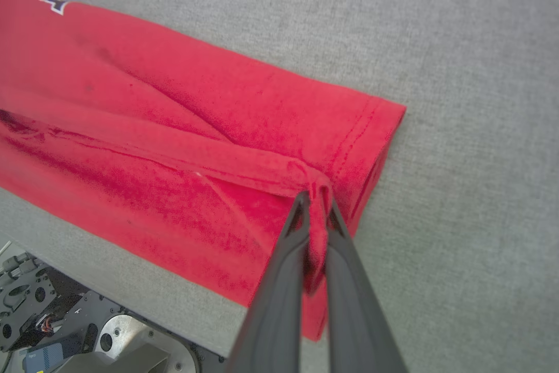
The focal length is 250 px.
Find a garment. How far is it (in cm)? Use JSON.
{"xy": [163, 150], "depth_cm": 14.3}
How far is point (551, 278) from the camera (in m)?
0.118
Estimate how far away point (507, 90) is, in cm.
12.6
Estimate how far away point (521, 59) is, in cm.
12.6
